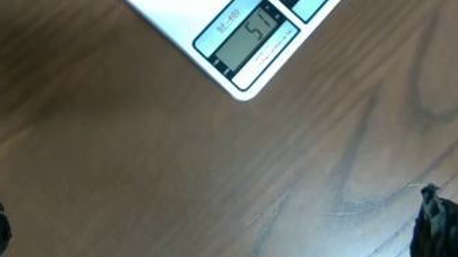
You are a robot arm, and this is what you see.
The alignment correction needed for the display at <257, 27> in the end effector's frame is 3.6 centimetres right and 4.9 centimetres down.
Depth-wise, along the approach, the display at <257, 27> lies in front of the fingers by 24.8 centimetres.
